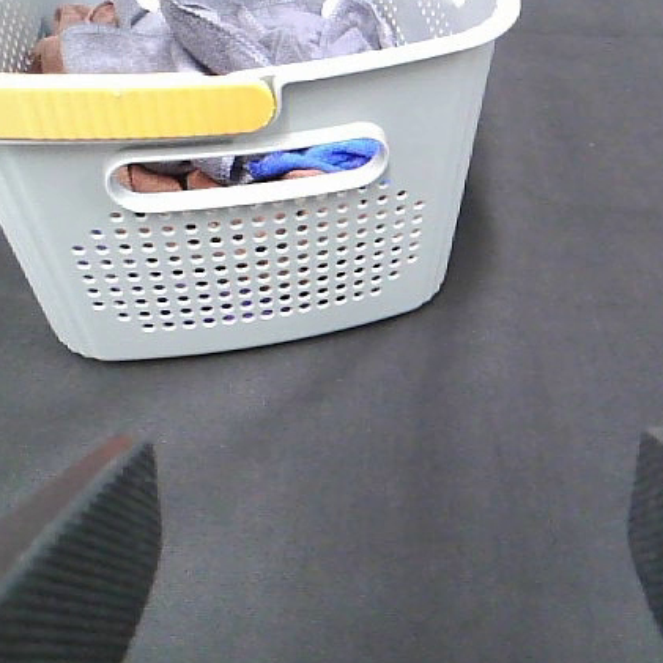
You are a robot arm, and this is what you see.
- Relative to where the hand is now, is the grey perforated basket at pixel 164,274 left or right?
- Left, no doubt.
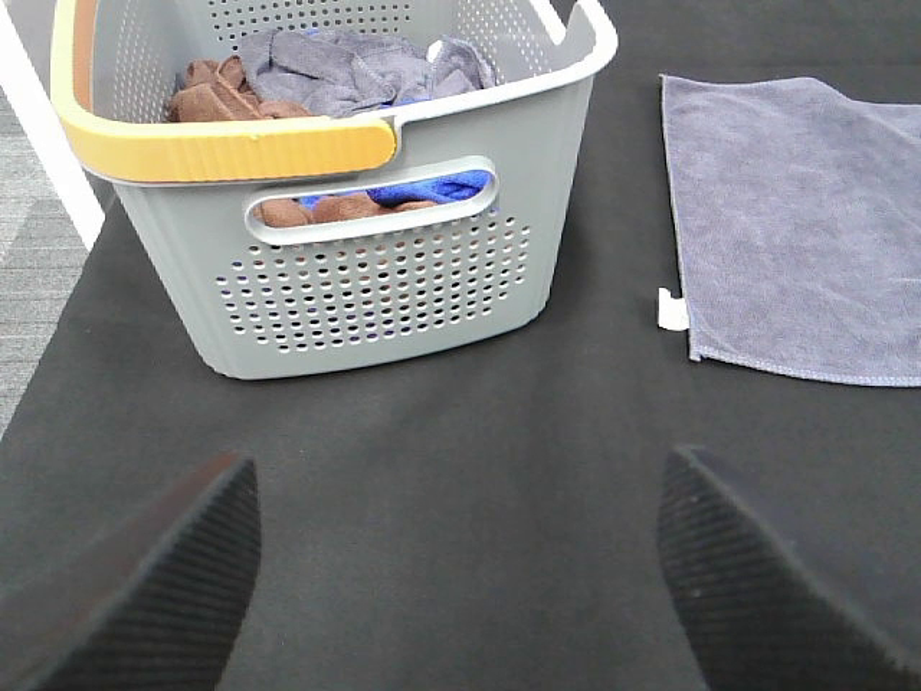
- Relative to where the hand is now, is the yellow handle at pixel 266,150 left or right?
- Left, no doubt.
